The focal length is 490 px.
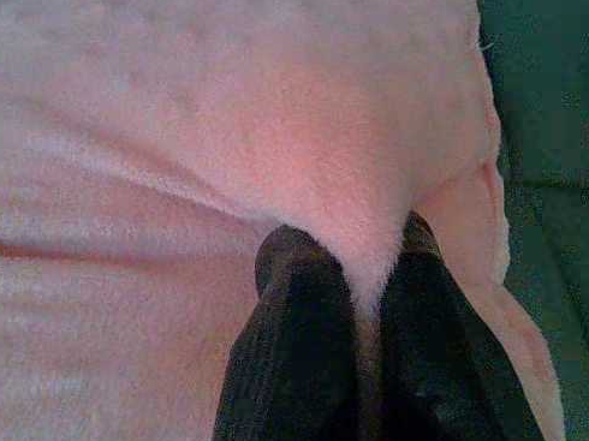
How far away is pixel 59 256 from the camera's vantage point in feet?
0.34

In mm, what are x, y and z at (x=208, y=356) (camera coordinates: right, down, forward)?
(-16, 25, 91)

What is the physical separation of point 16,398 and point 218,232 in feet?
0.15

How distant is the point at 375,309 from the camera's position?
0.228 feet

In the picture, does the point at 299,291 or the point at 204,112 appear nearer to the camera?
the point at 299,291

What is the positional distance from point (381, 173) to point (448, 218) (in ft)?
0.16

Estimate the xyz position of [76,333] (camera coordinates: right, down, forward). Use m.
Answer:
(-0.041, 0.021, 0.094)

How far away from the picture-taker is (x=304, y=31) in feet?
0.35

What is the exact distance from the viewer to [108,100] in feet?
0.37

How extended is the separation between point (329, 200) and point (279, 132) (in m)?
0.02

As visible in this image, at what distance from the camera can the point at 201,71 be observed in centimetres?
10.7

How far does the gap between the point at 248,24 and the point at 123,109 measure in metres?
0.04

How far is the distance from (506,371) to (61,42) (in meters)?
0.13

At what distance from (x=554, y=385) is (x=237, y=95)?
0.313 feet

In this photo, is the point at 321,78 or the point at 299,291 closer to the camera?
the point at 299,291

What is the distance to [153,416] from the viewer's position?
0.278 feet

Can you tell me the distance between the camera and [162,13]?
12.8 centimetres

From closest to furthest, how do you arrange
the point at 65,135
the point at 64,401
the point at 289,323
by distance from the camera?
the point at 289,323 → the point at 64,401 → the point at 65,135

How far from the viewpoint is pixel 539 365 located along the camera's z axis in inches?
4.19

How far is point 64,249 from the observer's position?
10.5 centimetres

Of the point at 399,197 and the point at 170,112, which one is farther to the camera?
the point at 170,112

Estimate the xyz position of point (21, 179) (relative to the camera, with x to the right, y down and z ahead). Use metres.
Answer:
(-0.062, -0.009, 0.112)

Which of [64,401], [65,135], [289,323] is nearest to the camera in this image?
[289,323]
